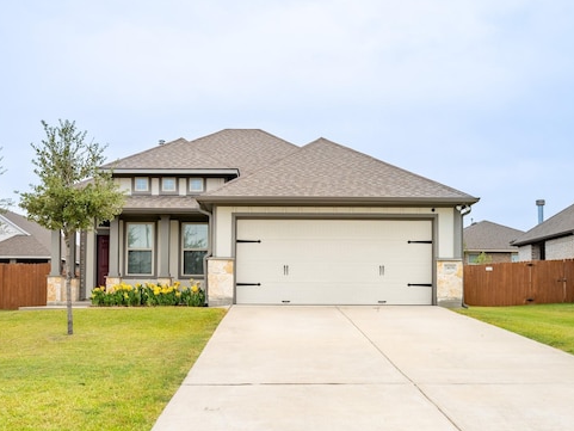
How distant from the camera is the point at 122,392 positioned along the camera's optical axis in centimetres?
638

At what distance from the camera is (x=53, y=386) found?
661cm

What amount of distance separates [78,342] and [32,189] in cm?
322

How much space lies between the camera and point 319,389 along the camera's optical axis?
6.65 m

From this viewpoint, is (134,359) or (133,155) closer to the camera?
(134,359)

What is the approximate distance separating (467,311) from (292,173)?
6.13 meters

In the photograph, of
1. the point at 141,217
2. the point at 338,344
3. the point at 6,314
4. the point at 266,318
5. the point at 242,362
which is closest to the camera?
the point at 242,362

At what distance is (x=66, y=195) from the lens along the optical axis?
10956 mm

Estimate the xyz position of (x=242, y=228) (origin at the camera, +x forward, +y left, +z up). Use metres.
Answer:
(15.68, 1.21, -0.36)

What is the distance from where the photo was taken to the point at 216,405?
5962 mm

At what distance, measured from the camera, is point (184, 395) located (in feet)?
20.8

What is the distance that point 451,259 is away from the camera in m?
15.4

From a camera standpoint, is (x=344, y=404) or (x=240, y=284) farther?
(x=240, y=284)

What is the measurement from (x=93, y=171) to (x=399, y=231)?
821 cm

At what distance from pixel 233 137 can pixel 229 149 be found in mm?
1483

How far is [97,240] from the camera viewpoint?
19.6m

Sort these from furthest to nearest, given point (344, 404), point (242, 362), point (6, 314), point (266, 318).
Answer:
point (6, 314), point (266, 318), point (242, 362), point (344, 404)

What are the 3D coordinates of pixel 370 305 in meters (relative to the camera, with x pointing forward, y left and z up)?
(15.39, -2.24, -2.41)

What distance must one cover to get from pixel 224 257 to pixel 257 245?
3.07 feet

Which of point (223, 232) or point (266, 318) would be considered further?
point (223, 232)

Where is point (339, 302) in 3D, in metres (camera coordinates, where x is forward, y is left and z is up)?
(15.41, -1.41, -2.35)

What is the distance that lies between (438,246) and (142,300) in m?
8.34

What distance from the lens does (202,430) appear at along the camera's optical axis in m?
5.13
